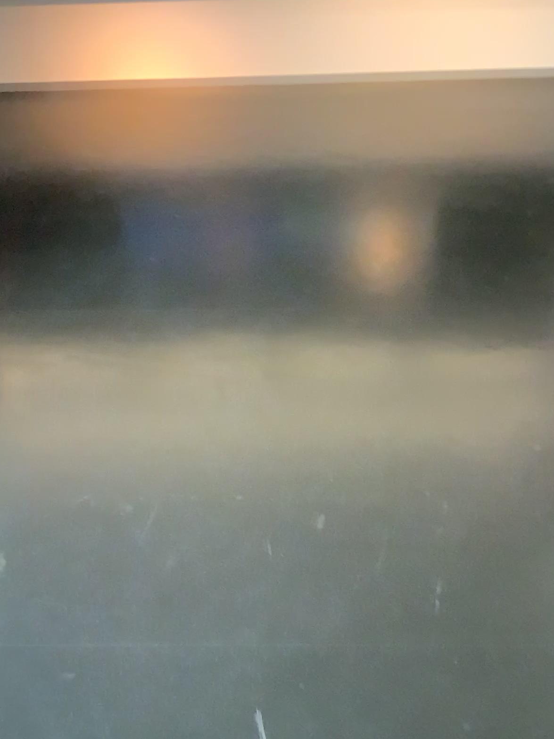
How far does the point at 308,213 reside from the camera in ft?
15.4

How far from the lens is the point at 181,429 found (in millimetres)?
3060

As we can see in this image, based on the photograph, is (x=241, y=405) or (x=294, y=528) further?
(x=241, y=405)

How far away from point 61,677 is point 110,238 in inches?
115

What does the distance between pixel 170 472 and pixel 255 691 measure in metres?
0.97

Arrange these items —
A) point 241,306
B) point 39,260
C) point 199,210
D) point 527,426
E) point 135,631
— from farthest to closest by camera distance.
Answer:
point 199,210, point 39,260, point 241,306, point 527,426, point 135,631

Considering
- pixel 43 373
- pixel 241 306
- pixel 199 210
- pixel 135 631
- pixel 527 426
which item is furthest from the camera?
pixel 199 210

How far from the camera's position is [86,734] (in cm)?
204

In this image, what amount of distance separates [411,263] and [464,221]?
66cm

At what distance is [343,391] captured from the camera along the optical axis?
3227mm

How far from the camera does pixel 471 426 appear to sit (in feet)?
9.87

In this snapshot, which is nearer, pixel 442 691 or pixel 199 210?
pixel 442 691

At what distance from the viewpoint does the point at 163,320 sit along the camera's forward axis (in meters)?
3.76

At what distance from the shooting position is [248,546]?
2552 millimetres

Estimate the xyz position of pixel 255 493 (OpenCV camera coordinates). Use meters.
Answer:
(-0.08, 0.46, 2.75)

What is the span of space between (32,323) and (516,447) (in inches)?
94.0

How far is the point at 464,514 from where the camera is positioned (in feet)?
8.62

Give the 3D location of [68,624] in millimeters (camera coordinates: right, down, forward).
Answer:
(-648, 791, 2322)

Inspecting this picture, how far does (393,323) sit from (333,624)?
68.0 inches

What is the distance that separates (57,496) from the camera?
2776mm

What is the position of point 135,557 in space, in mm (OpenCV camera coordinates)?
(-479, 635, 2534)

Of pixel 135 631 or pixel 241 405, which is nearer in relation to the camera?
pixel 135 631

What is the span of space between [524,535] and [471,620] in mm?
417
